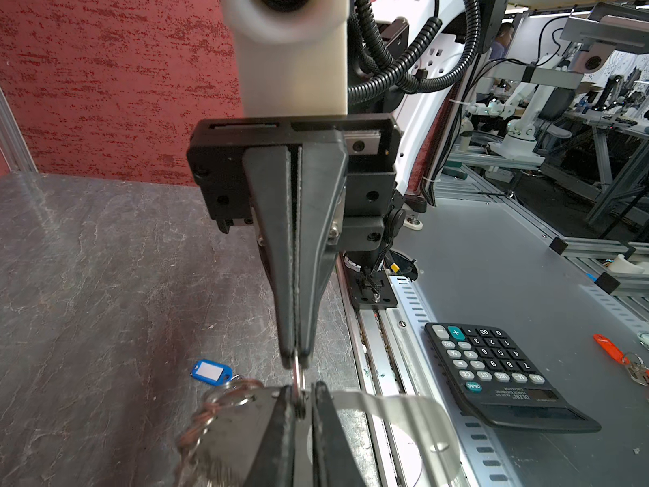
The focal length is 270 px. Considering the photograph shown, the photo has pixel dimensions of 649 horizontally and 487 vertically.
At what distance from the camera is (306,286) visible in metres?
0.097

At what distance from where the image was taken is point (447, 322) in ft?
1.406

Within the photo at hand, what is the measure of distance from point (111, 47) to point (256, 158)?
2.210ft

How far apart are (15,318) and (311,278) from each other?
0.438m

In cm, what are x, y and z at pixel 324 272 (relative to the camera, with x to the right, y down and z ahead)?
(-0.1, 1.4, 13.8)

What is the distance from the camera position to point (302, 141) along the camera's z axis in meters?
0.117

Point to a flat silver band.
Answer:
(393, 404)

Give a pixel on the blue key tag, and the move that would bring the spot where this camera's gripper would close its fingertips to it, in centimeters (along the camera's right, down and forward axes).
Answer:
(211, 372), offset (-12.1, 8.6, 20.6)

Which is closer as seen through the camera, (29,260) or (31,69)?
(29,260)

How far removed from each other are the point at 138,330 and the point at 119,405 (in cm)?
8.8

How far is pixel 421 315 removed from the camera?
0.425 metres

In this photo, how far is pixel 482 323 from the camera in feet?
1.435

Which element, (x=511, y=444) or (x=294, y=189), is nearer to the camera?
(x=294, y=189)

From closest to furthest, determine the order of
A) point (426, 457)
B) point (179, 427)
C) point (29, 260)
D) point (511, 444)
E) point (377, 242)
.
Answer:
point (377, 242)
point (179, 427)
point (426, 457)
point (511, 444)
point (29, 260)

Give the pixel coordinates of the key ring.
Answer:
(298, 376)

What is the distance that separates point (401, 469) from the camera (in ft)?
0.881

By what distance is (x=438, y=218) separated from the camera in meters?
0.690

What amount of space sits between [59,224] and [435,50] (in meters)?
0.645

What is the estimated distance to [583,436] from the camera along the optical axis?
328 millimetres

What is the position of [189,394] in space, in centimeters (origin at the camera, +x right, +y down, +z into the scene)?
(-14.4, 15.0, 28.2)
